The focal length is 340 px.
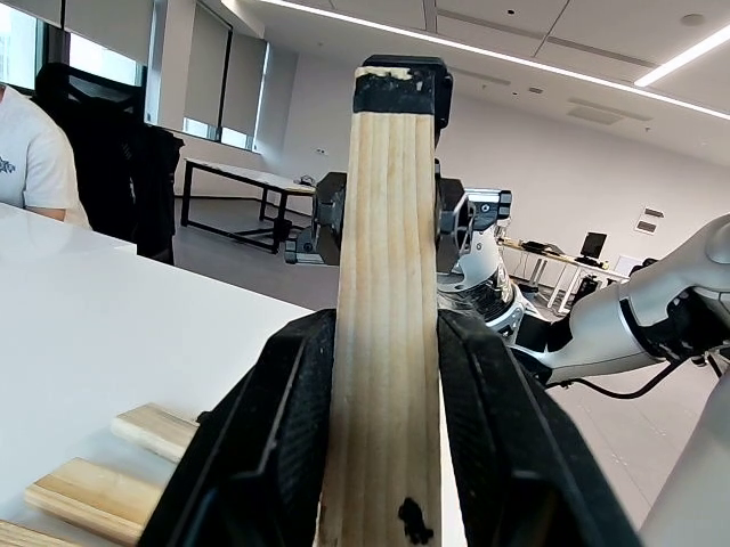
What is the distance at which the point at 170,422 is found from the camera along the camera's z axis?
0.322 meters

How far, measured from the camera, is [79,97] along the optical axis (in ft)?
3.295

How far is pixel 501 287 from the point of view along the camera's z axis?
327 millimetres

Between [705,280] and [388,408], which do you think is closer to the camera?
[388,408]

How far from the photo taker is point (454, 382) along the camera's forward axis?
76 millimetres

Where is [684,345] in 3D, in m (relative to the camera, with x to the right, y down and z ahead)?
(0.252, 0.041, 0.280)

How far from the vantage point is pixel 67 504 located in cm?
22.2

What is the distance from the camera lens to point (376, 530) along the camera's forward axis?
0.259 feet

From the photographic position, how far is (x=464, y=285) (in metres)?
0.315

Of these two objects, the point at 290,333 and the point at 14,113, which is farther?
the point at 14,113

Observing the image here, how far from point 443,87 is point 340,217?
69 mm

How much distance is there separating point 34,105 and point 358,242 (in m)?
1.241

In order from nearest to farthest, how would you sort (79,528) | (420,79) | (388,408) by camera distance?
1. (388,408)
2. (420,79)
3. (79,528)

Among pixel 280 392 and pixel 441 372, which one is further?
pixel 441 372

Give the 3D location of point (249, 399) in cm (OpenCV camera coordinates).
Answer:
(-2.2, 1.8, 6.0)

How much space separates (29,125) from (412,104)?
3.905ft

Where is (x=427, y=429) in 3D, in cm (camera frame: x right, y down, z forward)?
(1.3, 3.3, 8.5)

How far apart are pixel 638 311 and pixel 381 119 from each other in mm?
297

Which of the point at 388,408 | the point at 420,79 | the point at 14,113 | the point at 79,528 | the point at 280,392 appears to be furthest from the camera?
the point at 14,113

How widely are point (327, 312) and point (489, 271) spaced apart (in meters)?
0.249

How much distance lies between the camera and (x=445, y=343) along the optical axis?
8.6 centimetres

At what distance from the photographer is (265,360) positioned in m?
0.068

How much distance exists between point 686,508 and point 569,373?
0.131 m
